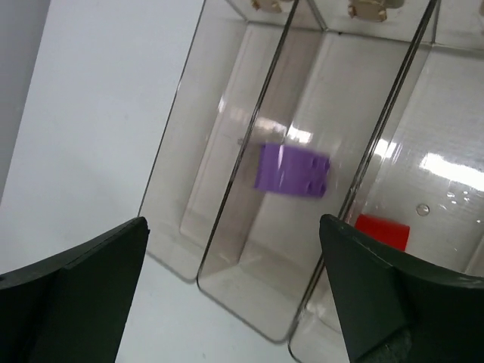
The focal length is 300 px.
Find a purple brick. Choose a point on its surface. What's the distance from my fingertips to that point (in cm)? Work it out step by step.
Where the fingertips would meet: at (233, 222), depth ≈ 14.9 cm
Purple brick: at (293, 170), depth ≈ 21.4 cm
Ahead = object depth − fingertip depth = 21.4 − 14.9 = 6.5 cm
Right of the fingertips ≈ 4.0 cm
Down from the fingertips ≈ -2.9 cm
Distance = √(ahead² + right² + down²) = √(6.5² + 4.0² + (-2.9)²) = 8.2 cm
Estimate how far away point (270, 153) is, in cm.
21.2
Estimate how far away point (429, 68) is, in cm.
20.5
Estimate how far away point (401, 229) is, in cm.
18.4
